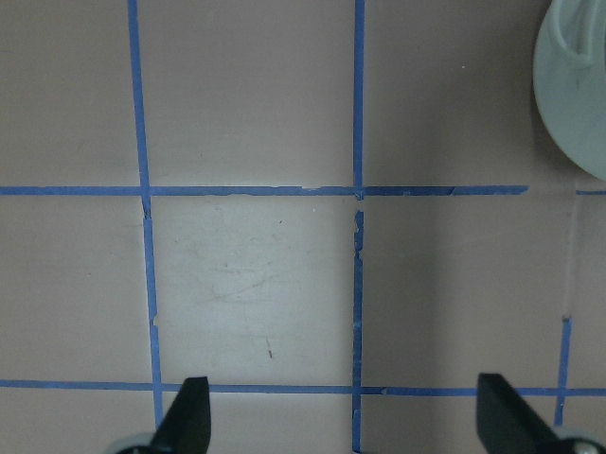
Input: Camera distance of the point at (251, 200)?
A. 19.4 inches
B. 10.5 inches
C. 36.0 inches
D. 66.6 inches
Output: A
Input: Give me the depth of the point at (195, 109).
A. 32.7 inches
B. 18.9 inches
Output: B
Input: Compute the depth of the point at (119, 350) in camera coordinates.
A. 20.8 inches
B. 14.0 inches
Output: A
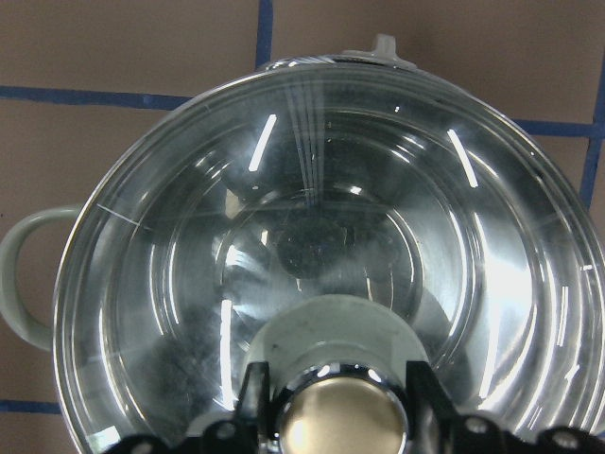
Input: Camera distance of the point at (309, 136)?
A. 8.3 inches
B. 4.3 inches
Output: A
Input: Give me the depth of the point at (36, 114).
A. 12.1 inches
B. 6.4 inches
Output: A
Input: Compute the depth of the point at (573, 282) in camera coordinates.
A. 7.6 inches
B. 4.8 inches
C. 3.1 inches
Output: A
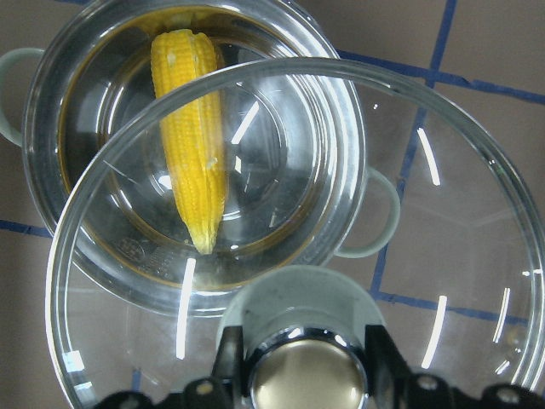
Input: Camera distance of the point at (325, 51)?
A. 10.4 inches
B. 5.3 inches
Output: A
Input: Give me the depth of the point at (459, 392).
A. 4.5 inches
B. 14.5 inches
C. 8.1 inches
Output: A
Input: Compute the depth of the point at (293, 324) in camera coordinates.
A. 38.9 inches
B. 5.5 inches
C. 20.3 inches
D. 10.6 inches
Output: B
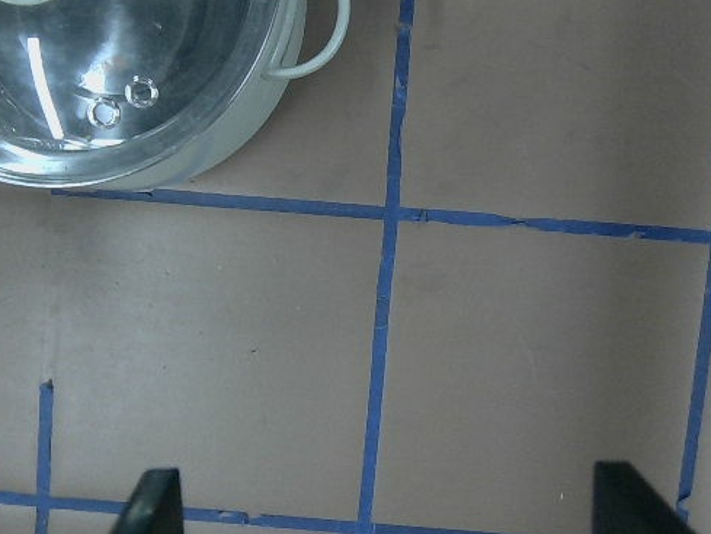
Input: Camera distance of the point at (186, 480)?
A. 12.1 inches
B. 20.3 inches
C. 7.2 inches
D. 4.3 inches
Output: B
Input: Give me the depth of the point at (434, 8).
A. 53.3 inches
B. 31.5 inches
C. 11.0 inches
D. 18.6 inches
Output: D
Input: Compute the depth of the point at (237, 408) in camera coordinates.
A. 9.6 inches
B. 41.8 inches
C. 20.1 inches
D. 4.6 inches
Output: C
